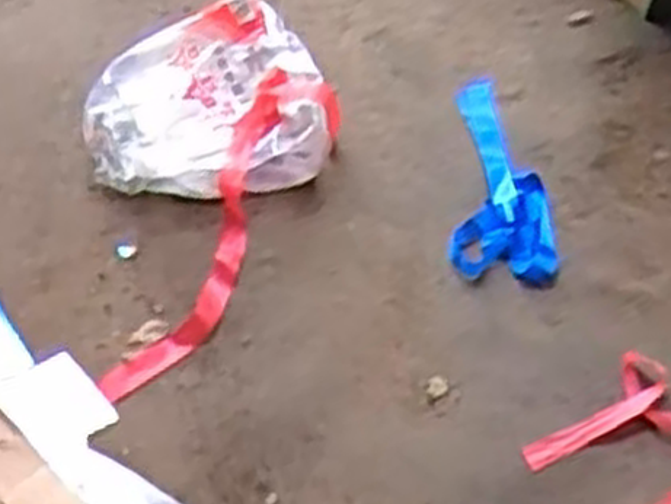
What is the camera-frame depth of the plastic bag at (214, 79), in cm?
145.1
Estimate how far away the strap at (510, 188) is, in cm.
145.2
